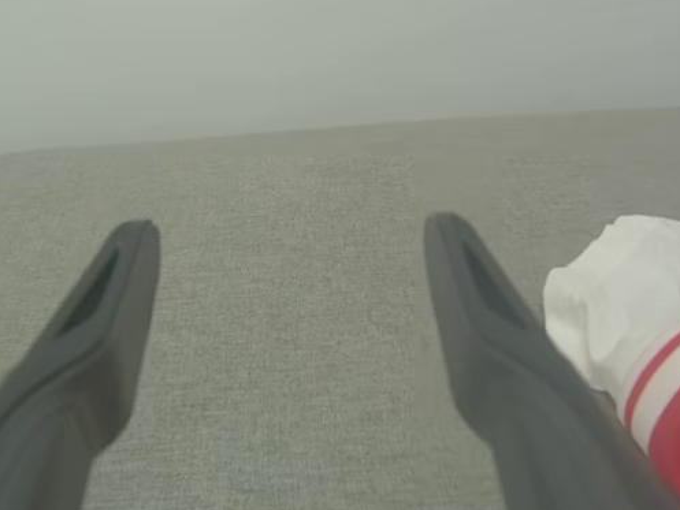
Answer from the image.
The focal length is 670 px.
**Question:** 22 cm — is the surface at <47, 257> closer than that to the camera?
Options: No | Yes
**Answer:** No

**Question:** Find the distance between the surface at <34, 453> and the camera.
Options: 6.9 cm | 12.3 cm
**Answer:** 6.9 cm

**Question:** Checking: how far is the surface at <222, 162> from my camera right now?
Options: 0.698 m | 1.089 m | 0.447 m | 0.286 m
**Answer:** 0.447 m

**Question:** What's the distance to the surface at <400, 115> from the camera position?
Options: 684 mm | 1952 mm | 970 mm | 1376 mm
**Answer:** 684 mm

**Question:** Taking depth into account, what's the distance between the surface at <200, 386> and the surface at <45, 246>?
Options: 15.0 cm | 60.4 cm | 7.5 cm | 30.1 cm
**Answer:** 15.0 cm

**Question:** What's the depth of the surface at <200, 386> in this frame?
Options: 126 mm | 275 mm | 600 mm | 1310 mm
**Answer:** 275 mm

